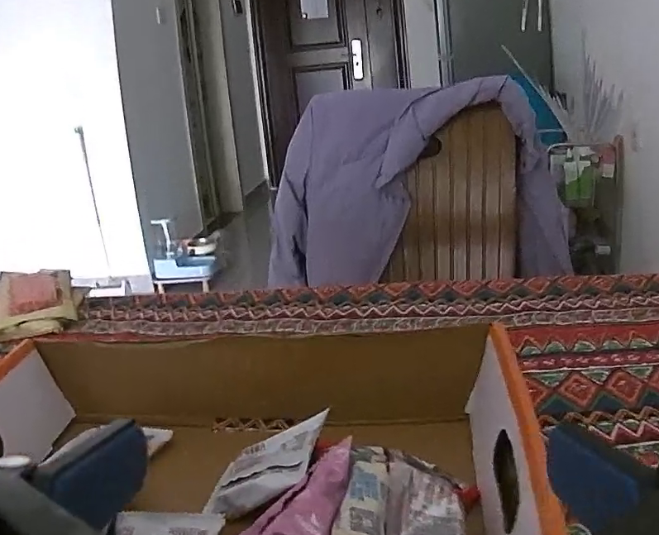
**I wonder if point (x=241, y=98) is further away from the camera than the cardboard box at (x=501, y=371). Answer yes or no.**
yes

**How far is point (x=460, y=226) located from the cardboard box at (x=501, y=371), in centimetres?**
84.3 centimetres

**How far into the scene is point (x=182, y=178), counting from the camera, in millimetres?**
3365 millimetres

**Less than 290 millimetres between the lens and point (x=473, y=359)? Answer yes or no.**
no

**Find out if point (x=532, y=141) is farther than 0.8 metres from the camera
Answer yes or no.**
yes

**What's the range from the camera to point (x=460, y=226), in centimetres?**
114.5 centimetres

